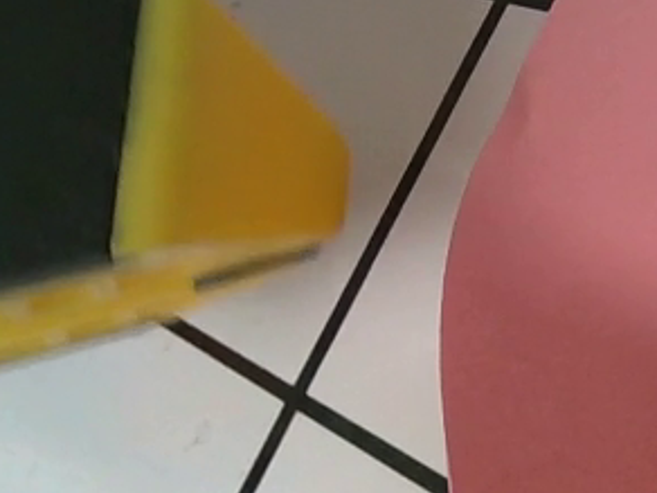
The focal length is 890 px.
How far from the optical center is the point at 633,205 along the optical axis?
16.2 cm

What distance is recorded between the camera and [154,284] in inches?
4.70

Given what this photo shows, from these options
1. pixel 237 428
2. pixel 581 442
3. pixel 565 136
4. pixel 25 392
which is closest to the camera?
pixel 581 442

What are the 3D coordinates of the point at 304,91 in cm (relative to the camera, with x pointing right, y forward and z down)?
(-0.5, 22.2, -3.8)

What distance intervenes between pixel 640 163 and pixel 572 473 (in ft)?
0.20

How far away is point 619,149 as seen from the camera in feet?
0.55

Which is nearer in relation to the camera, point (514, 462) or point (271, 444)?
point (514, 462)

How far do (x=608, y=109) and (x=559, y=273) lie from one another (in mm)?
35

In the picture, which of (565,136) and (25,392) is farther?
(25,392)

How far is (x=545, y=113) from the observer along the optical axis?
0.18 m

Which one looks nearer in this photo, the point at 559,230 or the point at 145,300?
the point at 145,300

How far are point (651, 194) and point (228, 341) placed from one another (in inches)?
3.96

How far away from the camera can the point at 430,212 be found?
0.19 meters

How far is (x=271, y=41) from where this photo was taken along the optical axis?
235 millimetres

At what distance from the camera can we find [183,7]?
0.11 meters

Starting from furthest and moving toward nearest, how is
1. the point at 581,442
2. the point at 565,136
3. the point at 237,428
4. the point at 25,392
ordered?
the point at 25,392 → the point at 237,428 → the point at 565,136 → the point at 581,442

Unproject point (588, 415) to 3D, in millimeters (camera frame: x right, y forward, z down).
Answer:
(46, 152, 30)

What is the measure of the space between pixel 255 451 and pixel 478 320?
5.8cm

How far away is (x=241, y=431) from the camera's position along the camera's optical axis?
0.20 m

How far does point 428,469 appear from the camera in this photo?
0.17 m

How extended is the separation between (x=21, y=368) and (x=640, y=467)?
0.548ft

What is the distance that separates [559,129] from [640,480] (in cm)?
7.2

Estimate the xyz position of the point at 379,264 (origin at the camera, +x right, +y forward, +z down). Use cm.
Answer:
(1.1, 19.2, 0.4)
